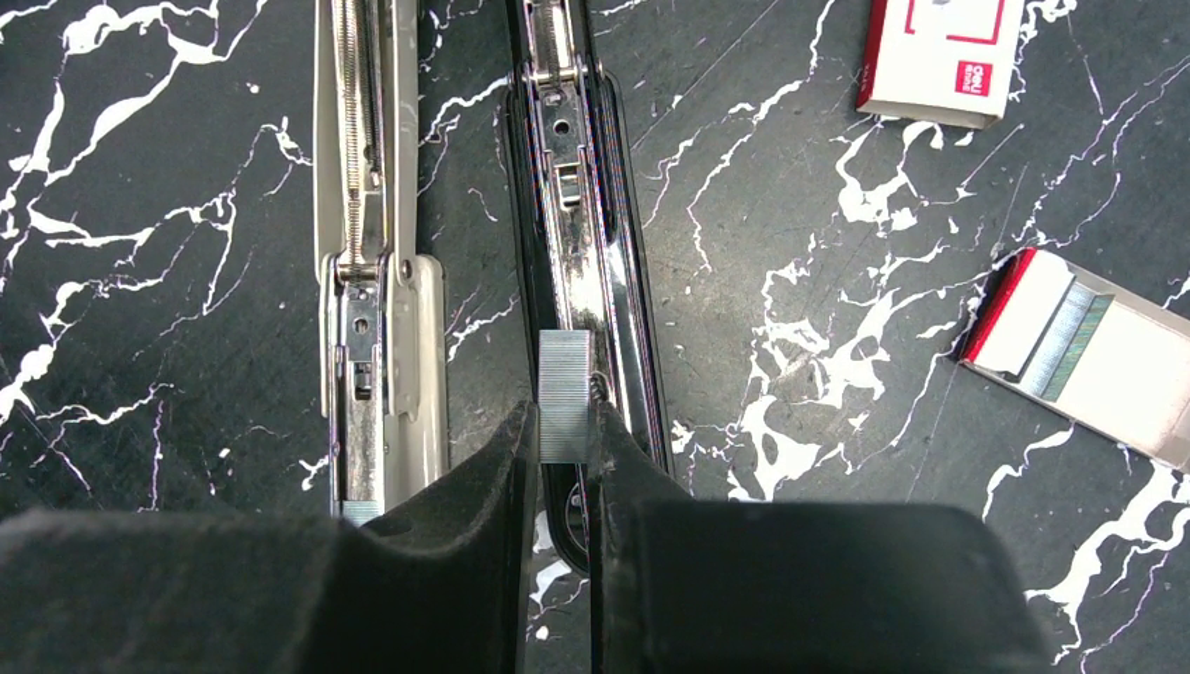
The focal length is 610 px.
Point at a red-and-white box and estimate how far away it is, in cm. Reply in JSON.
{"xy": [939, 52], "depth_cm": 17.4}
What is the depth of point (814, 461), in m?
0.19
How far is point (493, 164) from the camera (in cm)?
19.2
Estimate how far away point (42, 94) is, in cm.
19.8
